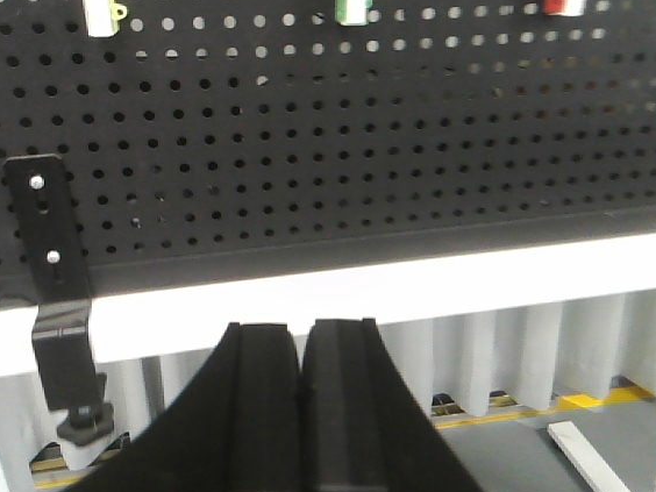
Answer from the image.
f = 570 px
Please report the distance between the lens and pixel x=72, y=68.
Roughly 29.1 centimeters.
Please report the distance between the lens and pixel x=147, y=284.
Roughly 36.0 centimeters.
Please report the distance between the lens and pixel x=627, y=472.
Roughly 132.3 centimeters.
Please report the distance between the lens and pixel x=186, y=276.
Roughly 36.4 centimeters.
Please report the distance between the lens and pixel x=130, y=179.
Roughly 32.6 centimeters.
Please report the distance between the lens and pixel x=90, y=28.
Roughly 27.3 centimeters.
